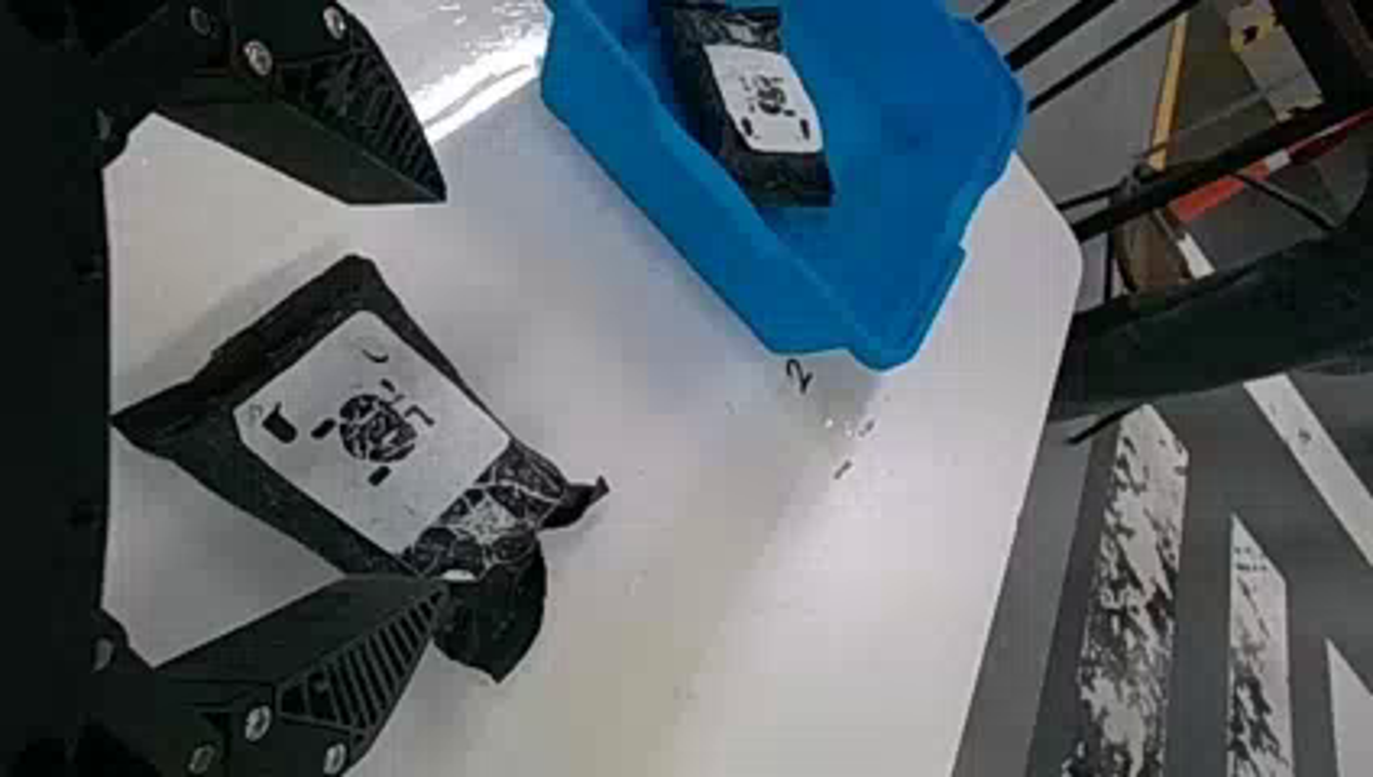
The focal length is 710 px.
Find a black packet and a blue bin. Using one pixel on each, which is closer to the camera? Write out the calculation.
Black packet: pixel (331, 428), depth ≈ 21.6 cm
Blue bin: pixel (798, 280), depth ≈ 31.0 cm
Depths: 21.6 < 31.0
Answer: black packet
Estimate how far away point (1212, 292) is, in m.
1.273
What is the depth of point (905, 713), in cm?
36.0
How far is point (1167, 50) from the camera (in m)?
4.253
